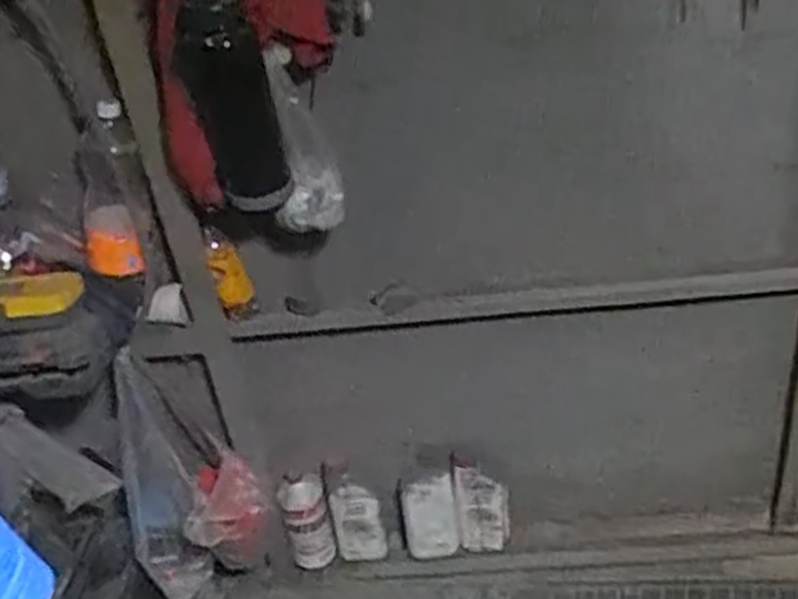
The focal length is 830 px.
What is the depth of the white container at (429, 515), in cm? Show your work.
Edges: (424, 476), (436, 558)
Actual size ≈ 15.6 cm
Size in pixels = √((436 − 424)² + (558 − 476)²) = 83 px
Depth = focal length × actual size / size in pixels = 830 × 15.6 / 83 = 156.0 cm
